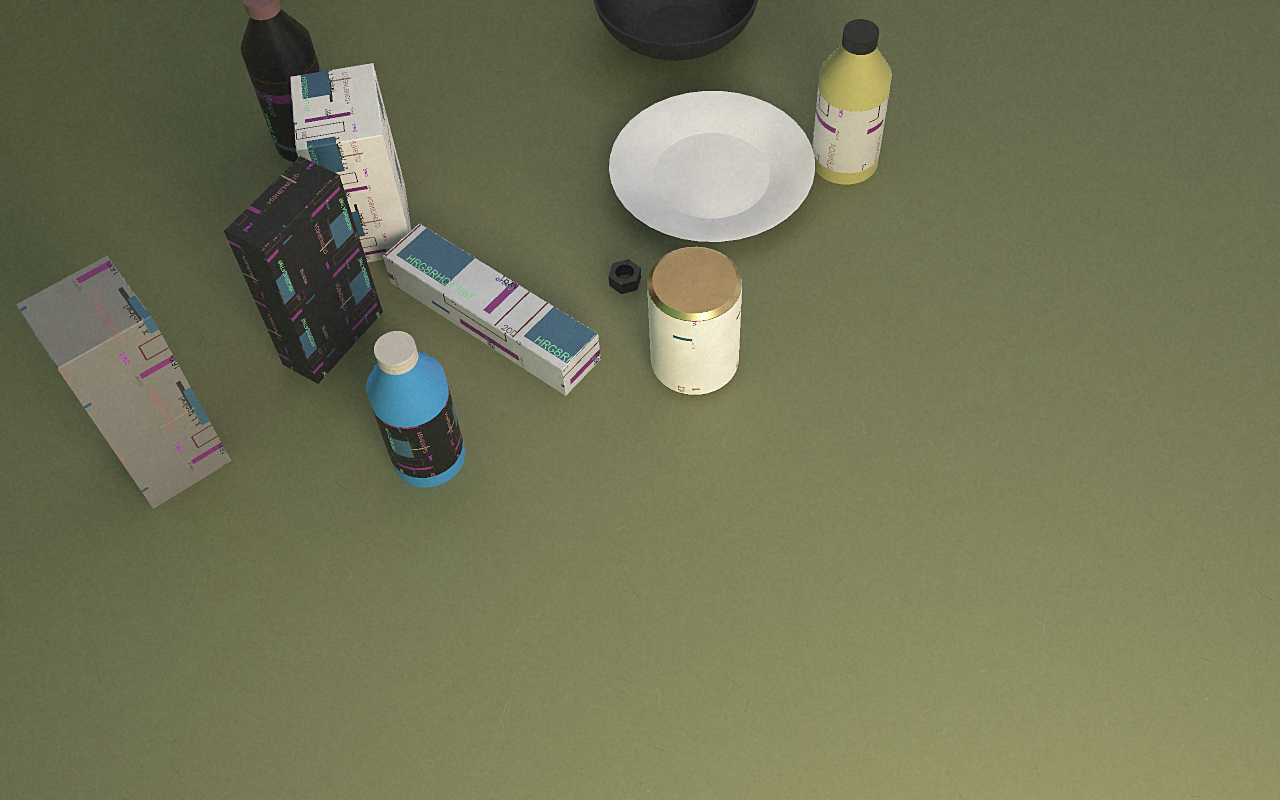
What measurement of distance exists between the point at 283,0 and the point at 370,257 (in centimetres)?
38.4

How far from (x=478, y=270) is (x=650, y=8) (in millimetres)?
400

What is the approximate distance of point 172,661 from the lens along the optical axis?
39.44 inches

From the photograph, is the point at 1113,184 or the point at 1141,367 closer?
the point at 1141,367

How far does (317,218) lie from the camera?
1034mm

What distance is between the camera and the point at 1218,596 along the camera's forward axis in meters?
1.002

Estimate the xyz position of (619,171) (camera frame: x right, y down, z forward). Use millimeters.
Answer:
(-19, -211, 1239)

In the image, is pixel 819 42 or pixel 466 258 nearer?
pixel 466 258

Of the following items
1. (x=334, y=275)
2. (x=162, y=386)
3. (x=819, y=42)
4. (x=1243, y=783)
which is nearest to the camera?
(x=1243, y=783)

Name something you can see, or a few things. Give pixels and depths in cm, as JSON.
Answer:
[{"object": "box", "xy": [493, 308], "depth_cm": 112.8}]

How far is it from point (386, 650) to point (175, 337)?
366 mm

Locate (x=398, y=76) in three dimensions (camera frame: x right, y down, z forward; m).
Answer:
(-0.242, -0.324, 1.344)

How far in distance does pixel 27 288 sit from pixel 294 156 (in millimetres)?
267

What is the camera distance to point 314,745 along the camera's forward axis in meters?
0.962

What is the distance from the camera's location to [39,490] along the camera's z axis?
3.573ft

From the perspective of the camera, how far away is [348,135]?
3.579 ft

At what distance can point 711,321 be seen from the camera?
1.033 m

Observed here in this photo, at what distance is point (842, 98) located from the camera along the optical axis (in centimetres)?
115.8
